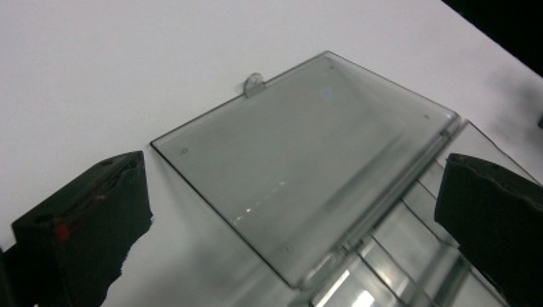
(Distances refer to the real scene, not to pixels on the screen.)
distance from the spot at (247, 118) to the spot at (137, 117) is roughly 8 centimeters
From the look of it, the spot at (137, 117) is 20 centimeters from the camera.
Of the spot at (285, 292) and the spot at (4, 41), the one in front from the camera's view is the spot at (285, 292).
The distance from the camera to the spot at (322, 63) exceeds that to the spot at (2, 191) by 12 centimeters.
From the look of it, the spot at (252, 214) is 19 centimeters from the camera.
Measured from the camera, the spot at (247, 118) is 22 centimeters away.
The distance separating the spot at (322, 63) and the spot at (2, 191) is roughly 25 centimeters.
